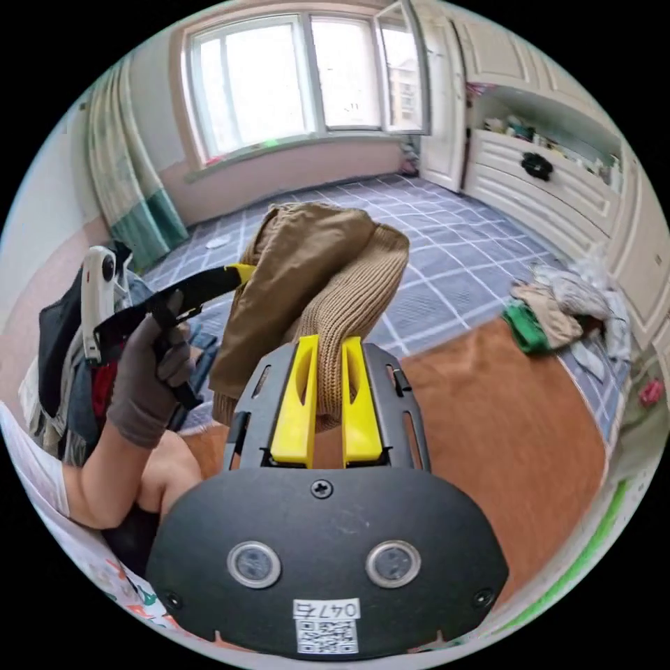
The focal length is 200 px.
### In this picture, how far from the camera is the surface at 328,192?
1144mm.

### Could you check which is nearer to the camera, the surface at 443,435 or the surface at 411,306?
The surface at 443,435.

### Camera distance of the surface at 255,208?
1110mm.

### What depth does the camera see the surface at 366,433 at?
66mm.

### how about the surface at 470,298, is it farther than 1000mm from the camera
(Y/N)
N.

